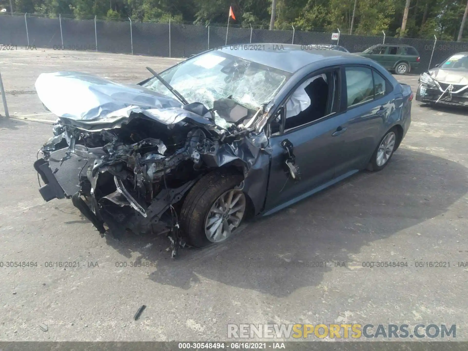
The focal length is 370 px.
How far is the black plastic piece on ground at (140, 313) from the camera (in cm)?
271.1
